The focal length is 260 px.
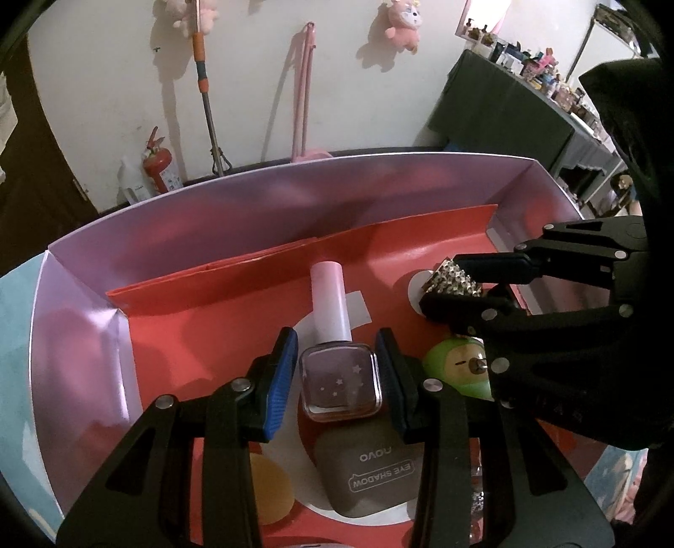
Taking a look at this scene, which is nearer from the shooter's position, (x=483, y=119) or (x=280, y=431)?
(x=280, y=431)

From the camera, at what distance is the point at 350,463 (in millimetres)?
87

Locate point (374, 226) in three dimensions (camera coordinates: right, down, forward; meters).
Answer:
(0.021, -0.023, 0.136)

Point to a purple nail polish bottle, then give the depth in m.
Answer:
[339, 380], 0.099 m

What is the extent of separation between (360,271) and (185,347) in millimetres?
107

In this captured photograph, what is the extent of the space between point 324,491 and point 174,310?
0.123 meters

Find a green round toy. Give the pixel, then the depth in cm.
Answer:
(459,371), 10.0 cm

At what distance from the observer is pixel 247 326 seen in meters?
0.127

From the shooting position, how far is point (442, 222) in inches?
6.16

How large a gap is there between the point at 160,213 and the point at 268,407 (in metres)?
0.083

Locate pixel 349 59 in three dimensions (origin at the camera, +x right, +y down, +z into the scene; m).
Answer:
(0.059, -0.836, 0.791)

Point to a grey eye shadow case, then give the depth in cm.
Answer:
(370,472), 8.6 cm

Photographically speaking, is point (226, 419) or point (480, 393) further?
point (480, 393)

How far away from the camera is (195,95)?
27.47 inches

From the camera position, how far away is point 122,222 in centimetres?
7.9

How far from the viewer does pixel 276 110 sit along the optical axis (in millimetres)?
909

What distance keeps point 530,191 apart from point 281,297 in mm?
203

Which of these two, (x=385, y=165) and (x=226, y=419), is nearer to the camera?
(x=226, y=419)

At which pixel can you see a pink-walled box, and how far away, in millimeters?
(261, 211), 108 millimeters

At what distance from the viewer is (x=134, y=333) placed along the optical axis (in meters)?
0.111

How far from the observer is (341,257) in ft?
0.471
